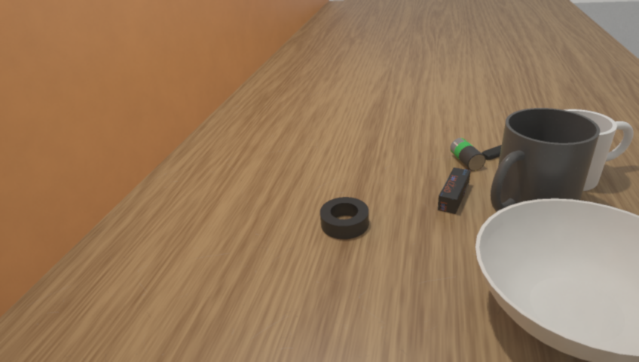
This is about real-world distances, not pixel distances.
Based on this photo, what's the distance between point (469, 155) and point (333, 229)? 22.3 centimetres
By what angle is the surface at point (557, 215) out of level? 65 deg
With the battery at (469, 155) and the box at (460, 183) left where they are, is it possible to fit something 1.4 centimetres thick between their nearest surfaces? yes
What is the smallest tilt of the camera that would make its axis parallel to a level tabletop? 32 deg
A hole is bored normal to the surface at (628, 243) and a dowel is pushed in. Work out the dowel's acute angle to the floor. 32 deg
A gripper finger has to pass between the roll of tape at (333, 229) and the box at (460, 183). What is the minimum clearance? 8.3 centimetres
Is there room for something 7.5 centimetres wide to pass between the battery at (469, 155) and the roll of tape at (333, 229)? yes
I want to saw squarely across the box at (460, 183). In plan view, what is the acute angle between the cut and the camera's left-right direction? 31 deg
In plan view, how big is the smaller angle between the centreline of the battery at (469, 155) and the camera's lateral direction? 77 deg
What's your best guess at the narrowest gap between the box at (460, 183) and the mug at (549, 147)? 3.3 centimetres
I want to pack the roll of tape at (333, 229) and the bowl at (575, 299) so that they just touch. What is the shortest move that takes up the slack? 13.1 centimetres
